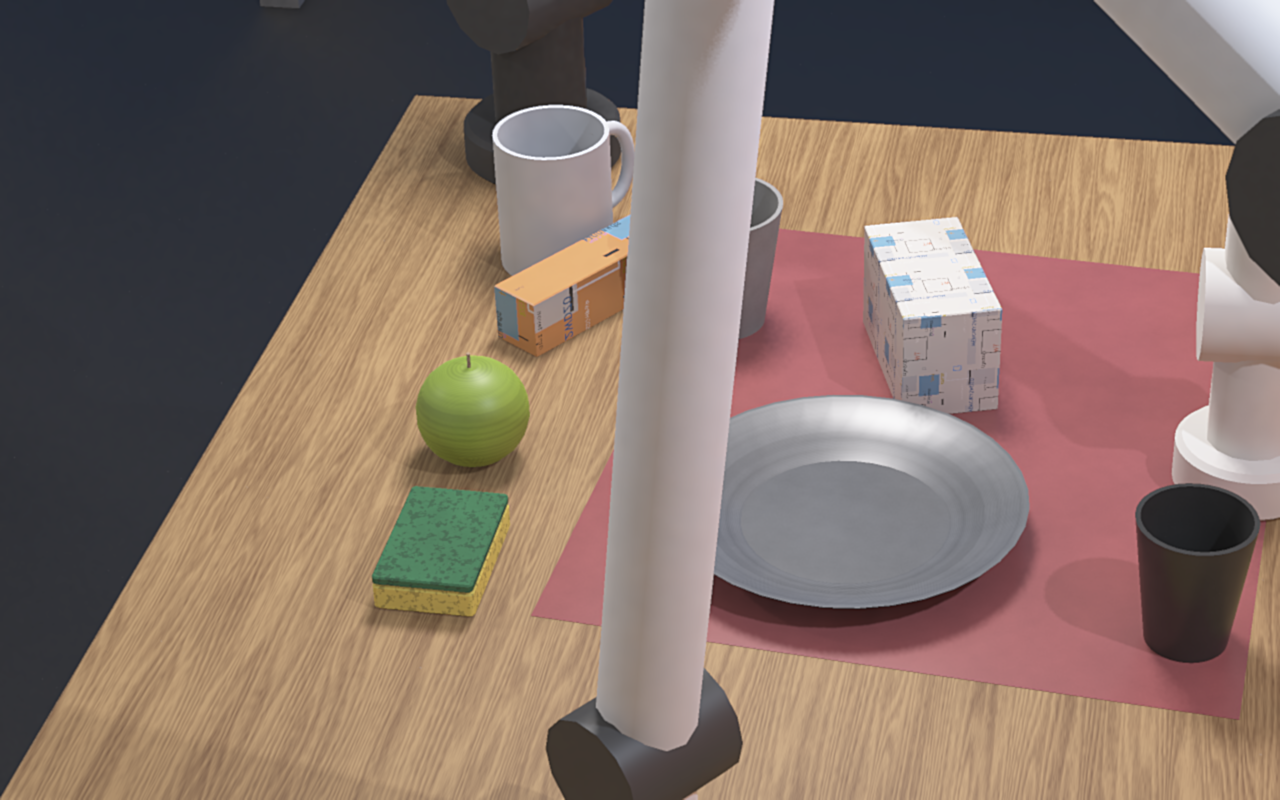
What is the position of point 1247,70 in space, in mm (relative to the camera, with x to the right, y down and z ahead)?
(202, -109, 875)

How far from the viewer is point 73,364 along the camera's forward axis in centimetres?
333.0

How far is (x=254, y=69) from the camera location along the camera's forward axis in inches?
158.16

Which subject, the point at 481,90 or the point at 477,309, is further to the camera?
the point at 481,90

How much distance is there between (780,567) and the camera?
1.605 metres

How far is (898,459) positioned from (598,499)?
194 millimetres

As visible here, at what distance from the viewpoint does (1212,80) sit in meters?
0.883

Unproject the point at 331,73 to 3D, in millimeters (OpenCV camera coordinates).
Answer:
(-468, -495, 3997)

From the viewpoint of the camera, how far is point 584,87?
2026mm

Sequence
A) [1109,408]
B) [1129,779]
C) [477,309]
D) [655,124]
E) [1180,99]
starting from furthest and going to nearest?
[1180,99], [477,309], [1109,408], [1129,779], [655,124]

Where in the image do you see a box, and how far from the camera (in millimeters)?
(932, 315), 1701 millimeters

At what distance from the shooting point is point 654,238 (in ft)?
3.613

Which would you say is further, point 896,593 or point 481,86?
point 481,86

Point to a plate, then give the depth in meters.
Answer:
(863, 502), 1.658 meters

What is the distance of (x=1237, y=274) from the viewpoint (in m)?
1.565

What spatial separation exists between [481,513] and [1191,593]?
17.10 inches

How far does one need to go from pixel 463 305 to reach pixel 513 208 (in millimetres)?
78

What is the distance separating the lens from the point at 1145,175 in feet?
6.588

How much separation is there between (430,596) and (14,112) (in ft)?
8.335
